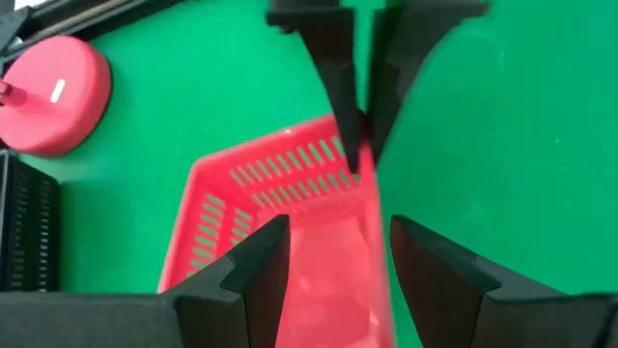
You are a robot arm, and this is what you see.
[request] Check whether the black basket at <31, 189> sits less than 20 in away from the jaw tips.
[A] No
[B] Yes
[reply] B
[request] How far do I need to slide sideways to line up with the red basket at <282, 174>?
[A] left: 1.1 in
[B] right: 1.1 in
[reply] A
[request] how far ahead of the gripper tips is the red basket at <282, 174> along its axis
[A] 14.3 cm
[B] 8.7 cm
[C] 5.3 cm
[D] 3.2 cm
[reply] B
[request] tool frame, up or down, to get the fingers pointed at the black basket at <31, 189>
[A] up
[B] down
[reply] B
